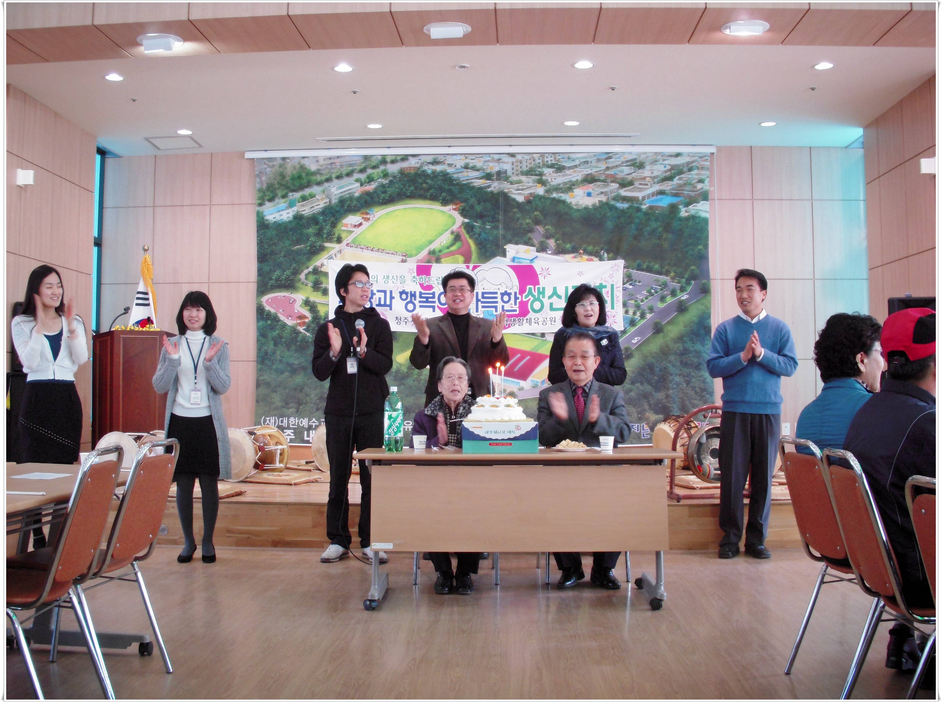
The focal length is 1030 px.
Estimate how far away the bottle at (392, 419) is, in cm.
488.0
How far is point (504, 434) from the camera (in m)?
4.801
